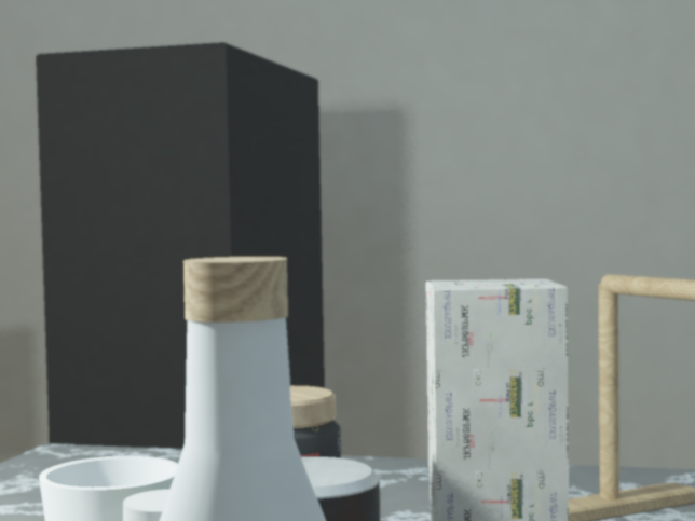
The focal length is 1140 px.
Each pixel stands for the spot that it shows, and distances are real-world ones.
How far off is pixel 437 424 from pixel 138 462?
0.566 ft

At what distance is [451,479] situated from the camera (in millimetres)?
662

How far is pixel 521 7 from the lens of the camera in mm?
2803

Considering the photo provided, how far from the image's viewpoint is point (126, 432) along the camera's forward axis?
1.752 m

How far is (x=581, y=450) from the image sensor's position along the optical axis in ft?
9.264

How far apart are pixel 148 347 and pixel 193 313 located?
1.440m

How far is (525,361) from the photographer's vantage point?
2.160 ft

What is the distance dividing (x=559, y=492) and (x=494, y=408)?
6.2 cm

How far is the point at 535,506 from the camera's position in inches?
26.07

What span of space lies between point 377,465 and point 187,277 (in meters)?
0.778

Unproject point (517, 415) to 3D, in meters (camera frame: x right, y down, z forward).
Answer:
(0.098, 0.090, 0.660)

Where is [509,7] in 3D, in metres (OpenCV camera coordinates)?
(0.398, -0.622, 2.810)

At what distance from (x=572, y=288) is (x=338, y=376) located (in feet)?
2.103

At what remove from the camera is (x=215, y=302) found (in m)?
0.320

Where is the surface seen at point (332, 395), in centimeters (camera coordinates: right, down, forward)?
(-0.8, 7.7, 64.9)

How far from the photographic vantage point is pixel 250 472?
1.046 feet

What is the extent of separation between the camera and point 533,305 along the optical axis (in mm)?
657
